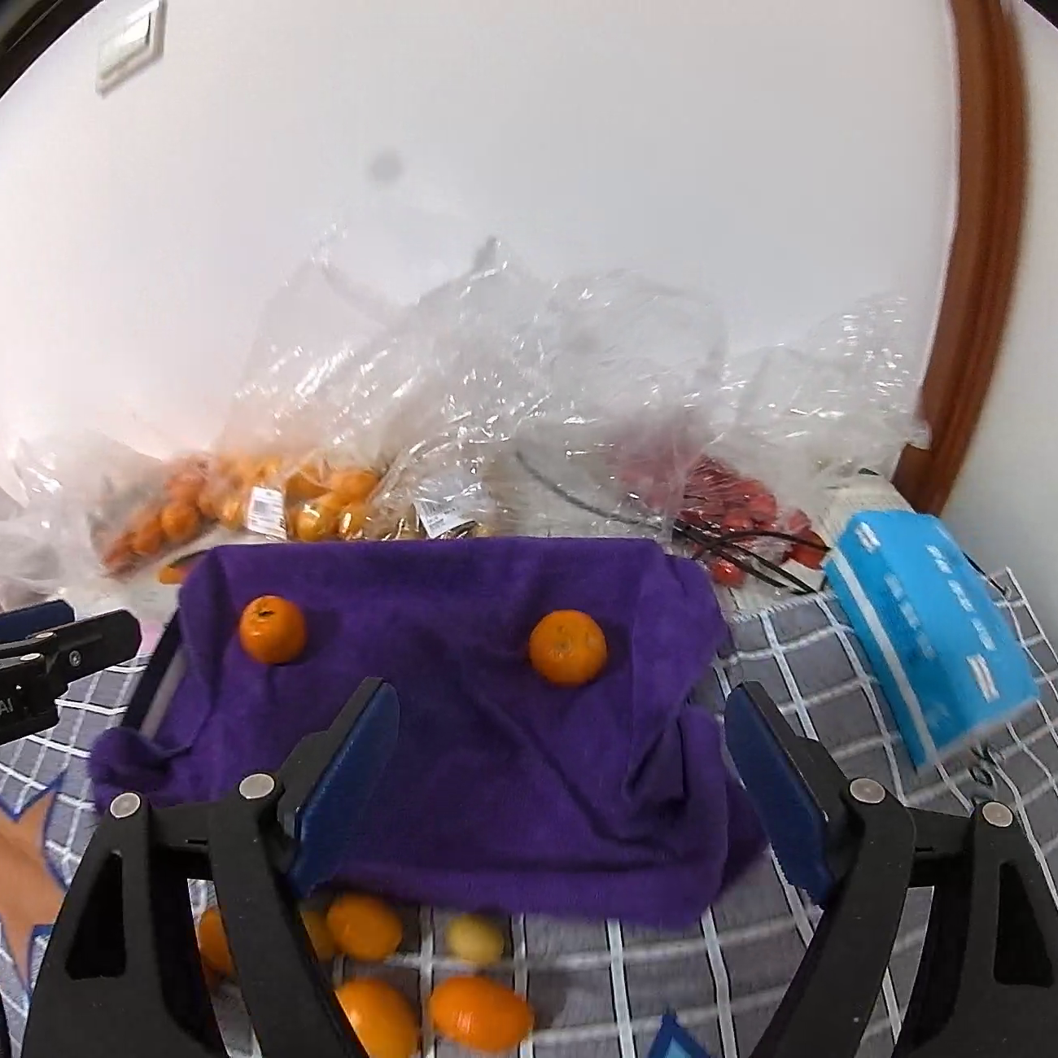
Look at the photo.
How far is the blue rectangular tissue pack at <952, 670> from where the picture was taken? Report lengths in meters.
about 0.195 m
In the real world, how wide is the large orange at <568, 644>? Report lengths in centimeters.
about 4.2 cm
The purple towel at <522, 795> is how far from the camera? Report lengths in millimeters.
about 223 mm
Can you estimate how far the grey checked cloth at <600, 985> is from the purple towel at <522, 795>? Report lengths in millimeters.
about 102 mm
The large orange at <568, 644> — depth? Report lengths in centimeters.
about 25.7 cm
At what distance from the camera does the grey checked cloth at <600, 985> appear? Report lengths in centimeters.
about 15.3 cm
